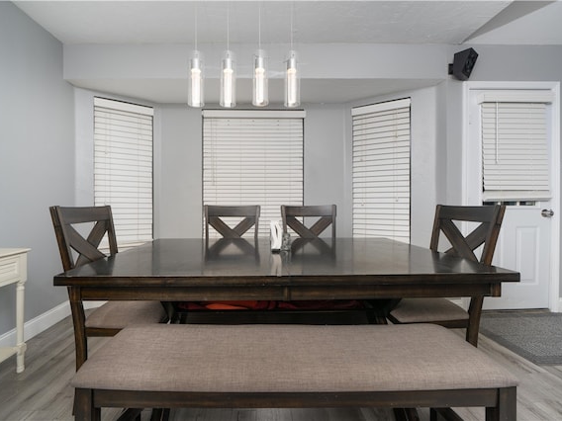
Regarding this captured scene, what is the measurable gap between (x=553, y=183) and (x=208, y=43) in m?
3.65

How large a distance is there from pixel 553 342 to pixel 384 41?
2.89 metres

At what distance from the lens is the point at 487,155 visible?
3.23 m

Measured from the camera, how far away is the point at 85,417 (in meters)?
0.95

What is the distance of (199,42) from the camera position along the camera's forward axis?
3124 millimetres

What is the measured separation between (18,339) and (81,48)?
2559 mm

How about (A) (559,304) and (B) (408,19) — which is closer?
(B) (408,19)

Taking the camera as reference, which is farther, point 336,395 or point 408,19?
point 408,19

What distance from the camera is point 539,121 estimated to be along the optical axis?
10.7 ft

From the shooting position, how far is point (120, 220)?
3.60 meters

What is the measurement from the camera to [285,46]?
10.3 ft

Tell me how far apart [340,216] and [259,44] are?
205 centimetres

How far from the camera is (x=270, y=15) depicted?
105 inches

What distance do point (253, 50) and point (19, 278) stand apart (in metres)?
2.61

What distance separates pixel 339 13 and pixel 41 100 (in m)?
2.60

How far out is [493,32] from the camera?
2974mm

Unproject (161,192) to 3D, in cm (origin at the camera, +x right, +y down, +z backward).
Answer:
(-139, -21, -388)

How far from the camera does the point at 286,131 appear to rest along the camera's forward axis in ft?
13.0

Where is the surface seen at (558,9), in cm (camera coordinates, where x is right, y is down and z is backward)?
(226, -164, -265)

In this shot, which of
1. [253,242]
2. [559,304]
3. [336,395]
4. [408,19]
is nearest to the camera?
[336,395]

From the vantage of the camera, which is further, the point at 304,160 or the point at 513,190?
the point at 304,160

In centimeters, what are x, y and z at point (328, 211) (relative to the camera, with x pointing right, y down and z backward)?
(39, 1, -269)

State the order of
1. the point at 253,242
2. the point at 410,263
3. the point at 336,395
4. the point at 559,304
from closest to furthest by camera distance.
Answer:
the point at 336,395 → the point at 410,263 → the point at 253,242 → the point at 559,304
